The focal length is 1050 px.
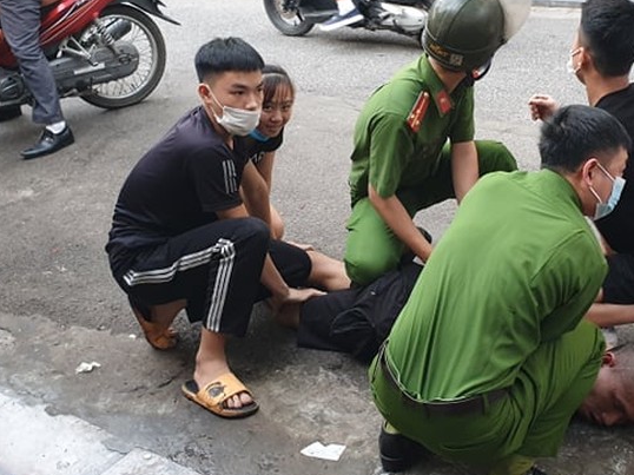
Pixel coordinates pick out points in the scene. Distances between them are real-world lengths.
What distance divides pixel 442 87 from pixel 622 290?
2.79ft

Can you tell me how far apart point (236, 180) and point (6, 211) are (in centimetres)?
217

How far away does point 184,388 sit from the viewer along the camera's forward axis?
346cm

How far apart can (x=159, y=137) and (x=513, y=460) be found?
12.5 ft

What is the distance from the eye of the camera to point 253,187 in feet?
12.3

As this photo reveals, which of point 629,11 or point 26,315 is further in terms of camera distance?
point 26,315

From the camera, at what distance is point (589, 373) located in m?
2.68

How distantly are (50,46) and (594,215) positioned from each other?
13.5 feet

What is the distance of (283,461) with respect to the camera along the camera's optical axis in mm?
3099

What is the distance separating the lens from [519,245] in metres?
2.39

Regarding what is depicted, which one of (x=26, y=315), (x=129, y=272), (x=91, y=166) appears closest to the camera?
(x=129, y=272)

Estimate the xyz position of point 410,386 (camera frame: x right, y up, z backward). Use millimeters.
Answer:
(228, -359, -2543)

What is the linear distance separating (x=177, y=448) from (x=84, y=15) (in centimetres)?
341

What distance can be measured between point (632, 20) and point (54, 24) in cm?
373

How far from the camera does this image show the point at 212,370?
3421 mm

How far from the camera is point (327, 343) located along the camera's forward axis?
11.8 feet

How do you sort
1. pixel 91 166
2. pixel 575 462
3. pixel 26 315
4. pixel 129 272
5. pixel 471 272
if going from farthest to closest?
1. pixel 91 166
2. pixel 26 315
3. pixel 129 272
4. pixel 575 462
5. pixel 471 272

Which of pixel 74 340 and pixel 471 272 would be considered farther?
pixel 74 340

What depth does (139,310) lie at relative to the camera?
3.63 m

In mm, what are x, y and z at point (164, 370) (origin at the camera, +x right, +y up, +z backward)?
(-522, -456, -3665)

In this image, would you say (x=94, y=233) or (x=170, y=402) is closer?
(x=170, y=402)

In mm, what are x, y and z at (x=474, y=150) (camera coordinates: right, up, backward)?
(553, 306, -3641)

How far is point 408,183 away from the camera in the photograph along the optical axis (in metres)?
3.64
